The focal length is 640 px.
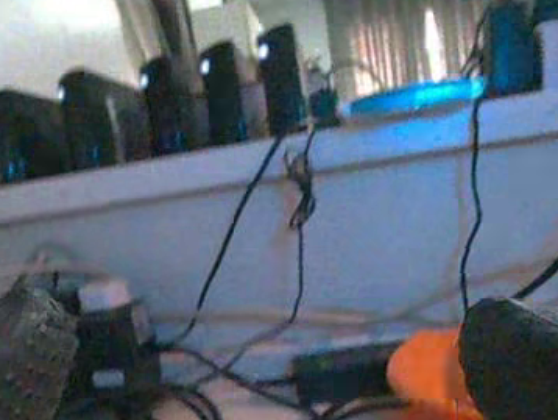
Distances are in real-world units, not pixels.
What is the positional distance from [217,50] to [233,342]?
288mm

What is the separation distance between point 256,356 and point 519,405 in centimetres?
50.8

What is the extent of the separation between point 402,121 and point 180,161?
0.653 ft

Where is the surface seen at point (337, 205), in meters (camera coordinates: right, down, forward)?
(0.051, -0.003, 0.571)

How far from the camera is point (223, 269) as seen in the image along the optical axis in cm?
59.2

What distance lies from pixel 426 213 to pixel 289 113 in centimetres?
16.2

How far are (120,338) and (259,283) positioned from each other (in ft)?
0.455

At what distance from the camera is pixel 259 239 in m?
0.585

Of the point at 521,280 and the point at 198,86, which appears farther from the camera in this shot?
the point at 198,86

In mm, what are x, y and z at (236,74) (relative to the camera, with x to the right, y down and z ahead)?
(-43, -132, 634)

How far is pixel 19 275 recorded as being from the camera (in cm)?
58.2

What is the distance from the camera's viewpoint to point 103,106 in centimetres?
65.0

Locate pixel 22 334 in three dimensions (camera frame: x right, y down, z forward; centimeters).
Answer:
(-3.5, 1.7, 8.1)

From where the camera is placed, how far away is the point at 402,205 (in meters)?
0.561

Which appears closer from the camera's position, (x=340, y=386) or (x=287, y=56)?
(x=340, y=386)

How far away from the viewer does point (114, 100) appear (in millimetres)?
664

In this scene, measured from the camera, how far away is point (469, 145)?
0.546m

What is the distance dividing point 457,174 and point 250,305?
215 millimetres

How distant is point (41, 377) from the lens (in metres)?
0.084

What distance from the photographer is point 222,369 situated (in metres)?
0.554

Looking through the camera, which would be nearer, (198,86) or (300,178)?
(300,178)
